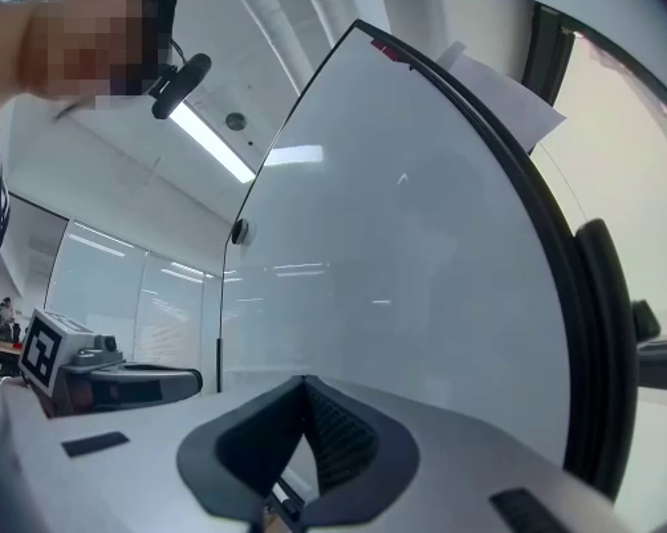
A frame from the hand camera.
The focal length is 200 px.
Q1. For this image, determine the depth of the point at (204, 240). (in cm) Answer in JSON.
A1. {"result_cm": 284.9}

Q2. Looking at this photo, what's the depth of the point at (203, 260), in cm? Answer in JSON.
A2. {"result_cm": 278.7}

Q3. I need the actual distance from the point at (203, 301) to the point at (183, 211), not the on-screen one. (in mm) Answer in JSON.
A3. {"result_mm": 1455}

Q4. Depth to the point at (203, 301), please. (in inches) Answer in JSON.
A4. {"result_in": 106.3}

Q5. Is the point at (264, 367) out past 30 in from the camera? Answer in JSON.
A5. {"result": false}

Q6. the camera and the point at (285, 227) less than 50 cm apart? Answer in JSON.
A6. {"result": true}

